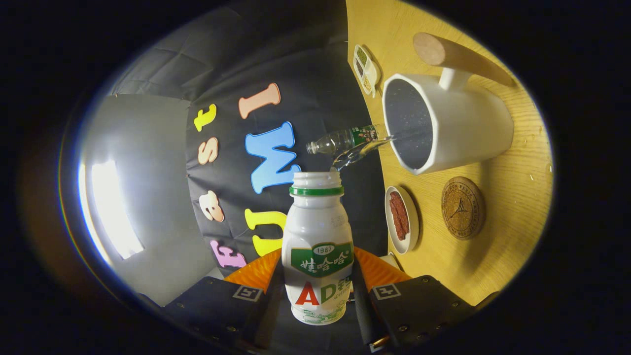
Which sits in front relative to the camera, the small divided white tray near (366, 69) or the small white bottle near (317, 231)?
small white bottle
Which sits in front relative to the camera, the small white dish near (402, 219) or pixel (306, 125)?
small white dish near (402, 219)
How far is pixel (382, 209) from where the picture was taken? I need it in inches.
27.4
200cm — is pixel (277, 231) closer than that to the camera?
Yes.
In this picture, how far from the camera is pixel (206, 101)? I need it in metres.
0.789
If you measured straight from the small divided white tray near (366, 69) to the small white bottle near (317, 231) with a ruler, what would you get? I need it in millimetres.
465
